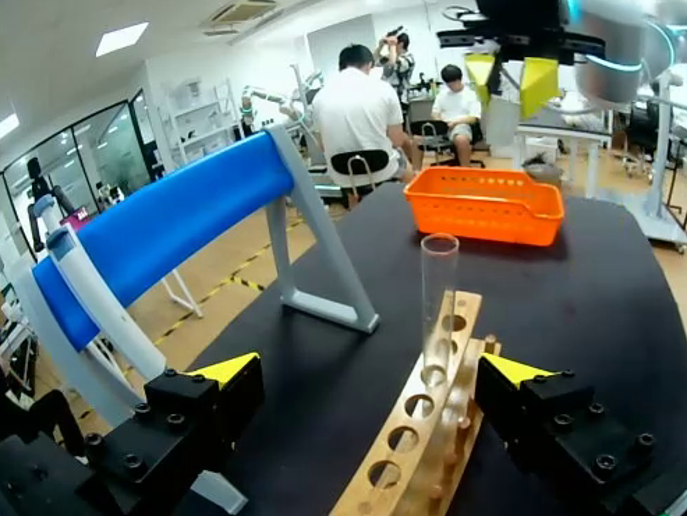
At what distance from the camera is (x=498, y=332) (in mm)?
326

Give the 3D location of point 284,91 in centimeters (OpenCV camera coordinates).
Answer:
(-124.3, -334.7, 523.4)

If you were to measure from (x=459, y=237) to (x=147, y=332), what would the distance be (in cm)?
212.5

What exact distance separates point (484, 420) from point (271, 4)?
4.564 meters

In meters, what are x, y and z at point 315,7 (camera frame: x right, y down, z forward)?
(-0.511, -3.723, 3.238)

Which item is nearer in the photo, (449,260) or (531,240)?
(449,260)

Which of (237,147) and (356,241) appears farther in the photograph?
(356,241)

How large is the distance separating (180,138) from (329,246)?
4497 millimetres

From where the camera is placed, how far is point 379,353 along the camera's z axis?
1.153 feet

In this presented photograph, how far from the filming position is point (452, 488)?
0.183m

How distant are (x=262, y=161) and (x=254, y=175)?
18mm

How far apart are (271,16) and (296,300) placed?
490.6cm

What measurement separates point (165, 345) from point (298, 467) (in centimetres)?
178.6

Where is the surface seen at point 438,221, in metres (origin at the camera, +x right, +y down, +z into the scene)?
(0.173, -0.067, 0.520)

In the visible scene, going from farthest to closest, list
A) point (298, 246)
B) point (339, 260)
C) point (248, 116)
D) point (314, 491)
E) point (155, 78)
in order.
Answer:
point (155, 78)
point (248, 116)
point (298, 246)
point (339, 260)
point (314, 491)

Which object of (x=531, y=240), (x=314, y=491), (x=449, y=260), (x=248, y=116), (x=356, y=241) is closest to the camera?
(x=449, y=260)

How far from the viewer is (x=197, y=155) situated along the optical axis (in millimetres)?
4021

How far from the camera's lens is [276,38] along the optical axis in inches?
182.17

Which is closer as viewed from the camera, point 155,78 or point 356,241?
point 356,241

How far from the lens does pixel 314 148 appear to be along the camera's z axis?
2853 millimetres

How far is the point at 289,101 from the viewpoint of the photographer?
251.3cm

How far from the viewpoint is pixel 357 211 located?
70.1cm

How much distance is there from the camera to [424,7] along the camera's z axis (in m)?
3.647
